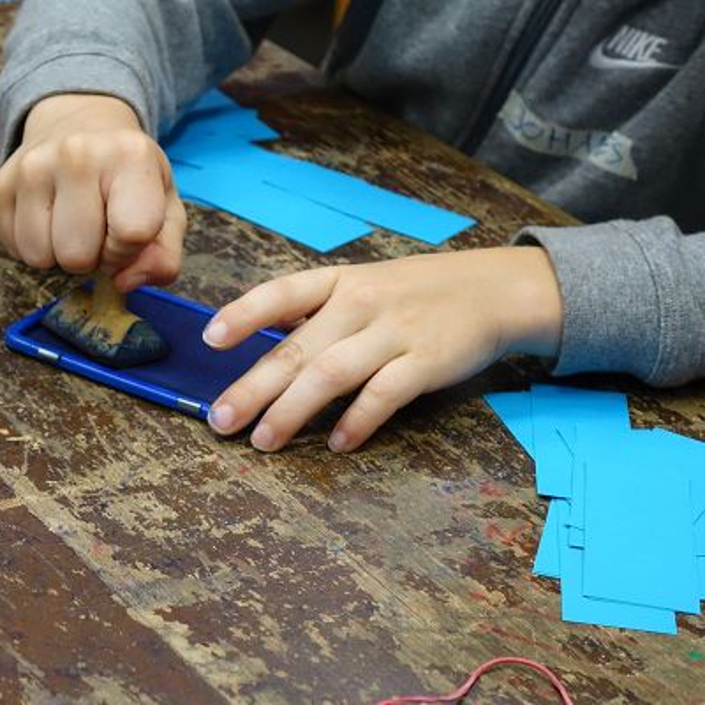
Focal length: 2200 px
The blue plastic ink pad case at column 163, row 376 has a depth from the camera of 85.3 cm.
